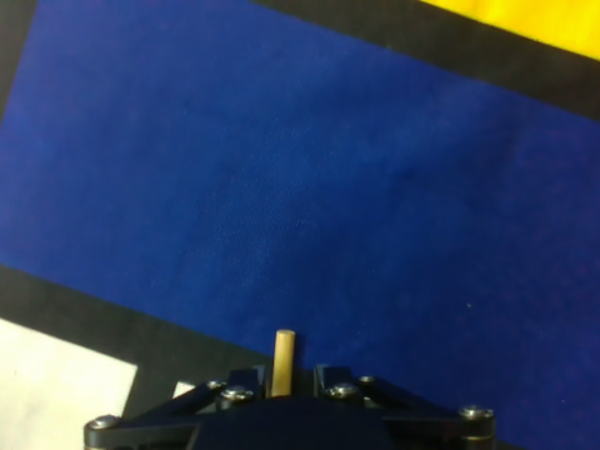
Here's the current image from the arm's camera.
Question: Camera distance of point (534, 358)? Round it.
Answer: 27 centimeters

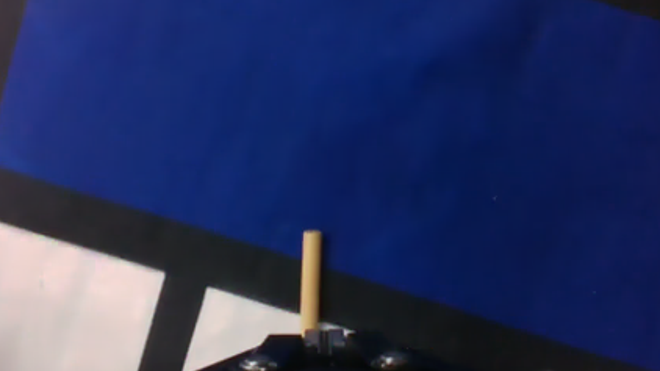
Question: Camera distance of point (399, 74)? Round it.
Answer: 33 centimeters

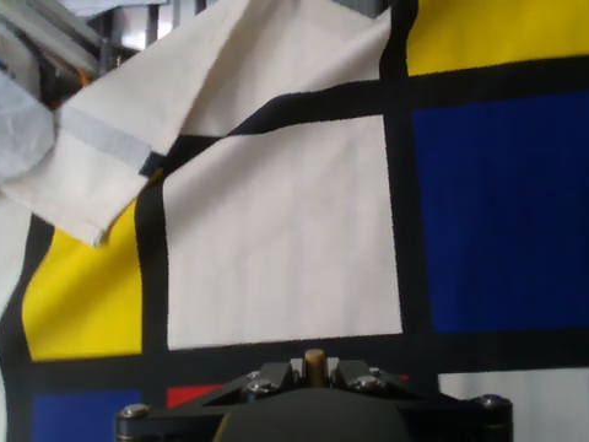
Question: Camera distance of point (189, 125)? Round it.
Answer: 41 centimeters

